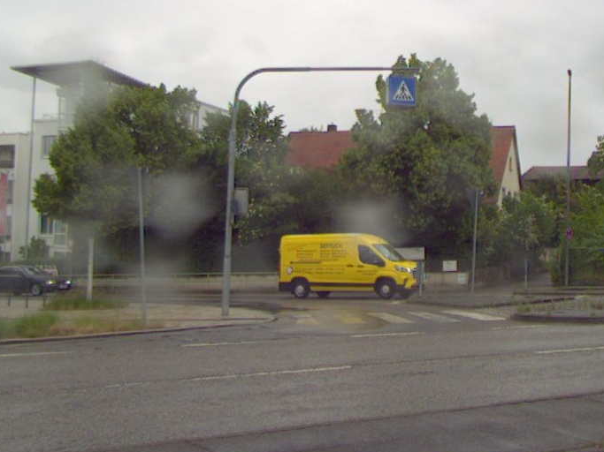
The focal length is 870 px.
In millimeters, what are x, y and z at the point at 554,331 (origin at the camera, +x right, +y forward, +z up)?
(4003, 13593, -1603)

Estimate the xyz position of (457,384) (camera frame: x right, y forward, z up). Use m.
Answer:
(1.56, 8.63, -1.52)

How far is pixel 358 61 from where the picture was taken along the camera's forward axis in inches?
925

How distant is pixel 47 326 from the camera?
14364 mm

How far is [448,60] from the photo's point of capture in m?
43.4

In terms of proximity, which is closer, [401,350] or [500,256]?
[401,350]

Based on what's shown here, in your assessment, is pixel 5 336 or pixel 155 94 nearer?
pixel 5 336

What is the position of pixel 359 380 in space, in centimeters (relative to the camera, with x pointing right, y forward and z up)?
(60, 899, -154)

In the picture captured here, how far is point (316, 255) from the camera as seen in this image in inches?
1345

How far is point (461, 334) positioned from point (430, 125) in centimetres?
3163

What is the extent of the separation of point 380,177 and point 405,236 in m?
5.36

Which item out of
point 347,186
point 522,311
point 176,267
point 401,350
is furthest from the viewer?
point 176,267

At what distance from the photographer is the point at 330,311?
1326 inches

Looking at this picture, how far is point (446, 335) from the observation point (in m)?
13.0

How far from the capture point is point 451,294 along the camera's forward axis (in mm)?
25145

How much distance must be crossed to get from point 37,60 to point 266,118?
18.7 m

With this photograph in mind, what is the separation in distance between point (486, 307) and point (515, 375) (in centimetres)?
1114

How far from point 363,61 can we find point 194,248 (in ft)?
91.6

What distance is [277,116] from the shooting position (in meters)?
69.6

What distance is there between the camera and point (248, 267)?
48.5 metres

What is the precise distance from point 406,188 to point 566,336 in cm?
3035

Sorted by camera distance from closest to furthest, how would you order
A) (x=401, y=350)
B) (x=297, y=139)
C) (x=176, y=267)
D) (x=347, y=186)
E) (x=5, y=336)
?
(x=401, y=350) → (x=5, y=336) → (x=347, y=186) → (x=176, y=267) → (x=297, y=139)
